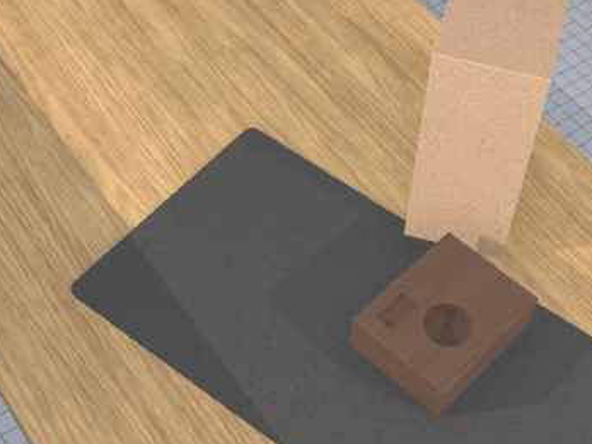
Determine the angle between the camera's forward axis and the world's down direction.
37 degrees
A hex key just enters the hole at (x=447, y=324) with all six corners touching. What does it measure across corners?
4cm
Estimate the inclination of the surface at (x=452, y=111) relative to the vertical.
0 degrees
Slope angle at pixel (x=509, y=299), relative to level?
0 degrees
